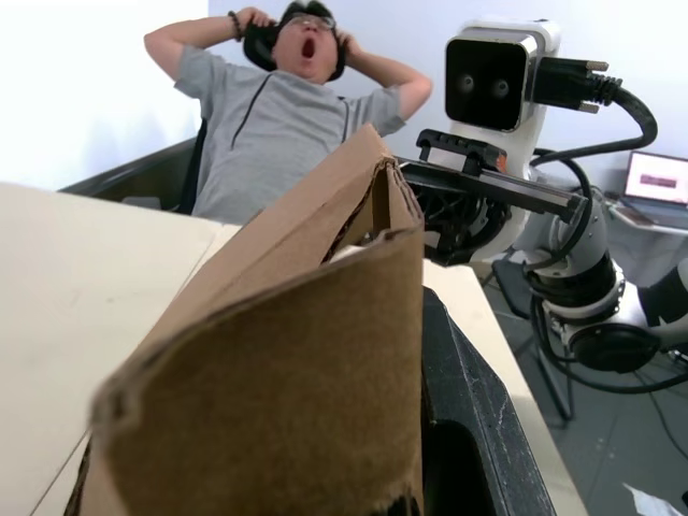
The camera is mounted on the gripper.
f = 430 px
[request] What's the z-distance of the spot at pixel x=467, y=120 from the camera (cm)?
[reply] 20.3
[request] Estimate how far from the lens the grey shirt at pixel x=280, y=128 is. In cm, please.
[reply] 97.8
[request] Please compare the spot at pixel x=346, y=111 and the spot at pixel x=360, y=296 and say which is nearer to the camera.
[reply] spot at pixel x=360, y=296
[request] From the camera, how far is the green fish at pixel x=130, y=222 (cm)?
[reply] not in the image
